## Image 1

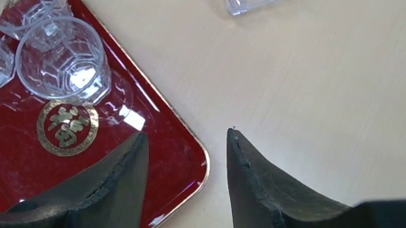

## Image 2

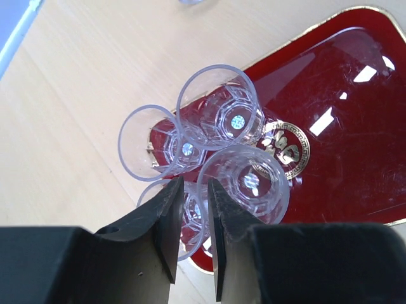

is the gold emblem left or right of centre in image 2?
right
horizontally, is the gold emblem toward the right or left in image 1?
left
